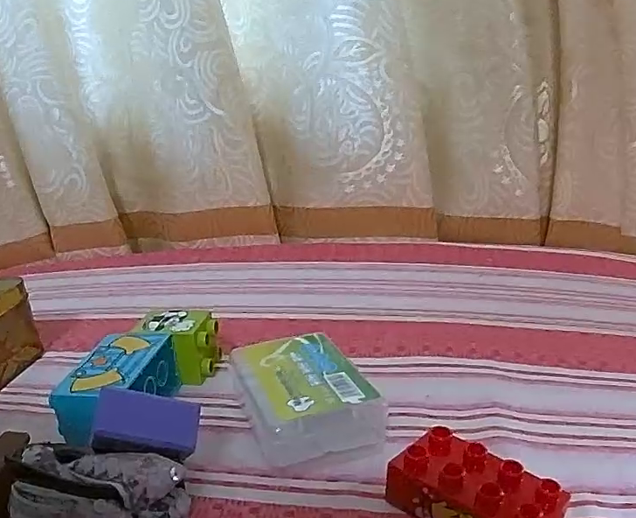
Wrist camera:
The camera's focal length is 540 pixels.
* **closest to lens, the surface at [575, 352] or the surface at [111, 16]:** surface at [575, 352]
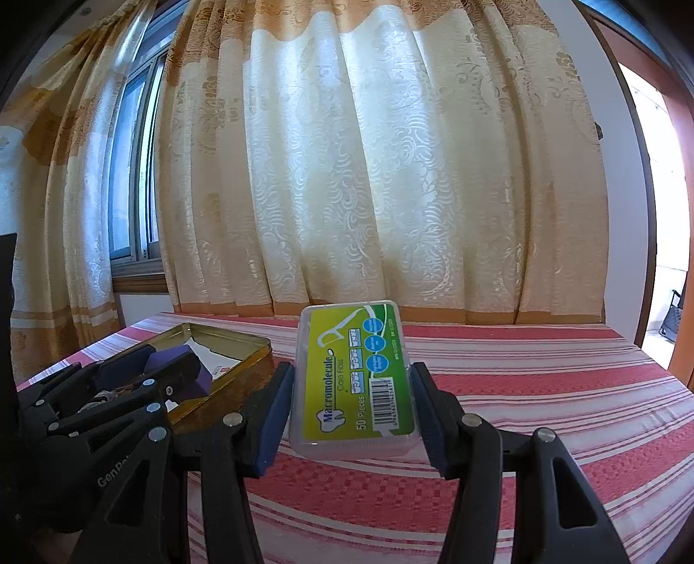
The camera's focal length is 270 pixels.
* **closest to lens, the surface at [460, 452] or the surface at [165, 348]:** surface at [460, 452]
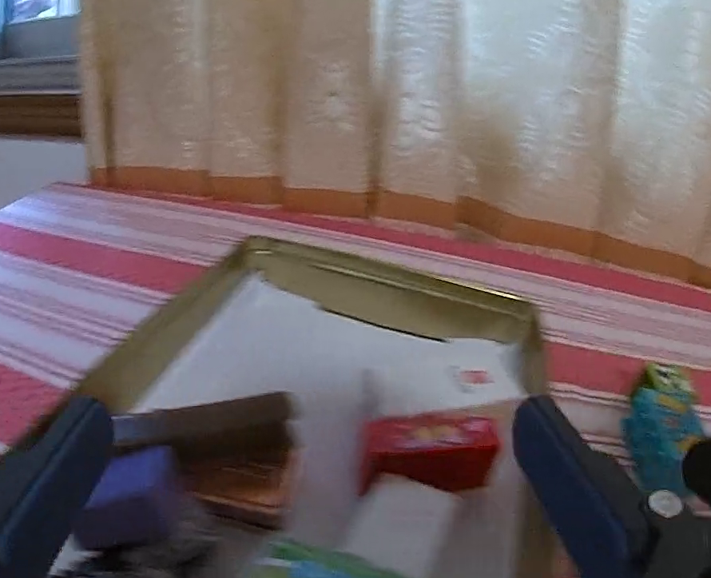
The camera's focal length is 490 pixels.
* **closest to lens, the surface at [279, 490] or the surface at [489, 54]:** surface at [279, 490]
